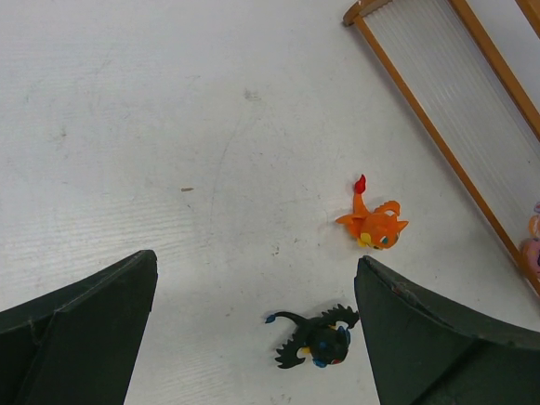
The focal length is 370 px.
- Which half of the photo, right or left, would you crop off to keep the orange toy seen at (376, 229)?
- Left
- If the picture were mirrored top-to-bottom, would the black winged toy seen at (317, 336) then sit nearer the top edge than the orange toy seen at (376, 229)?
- Yes
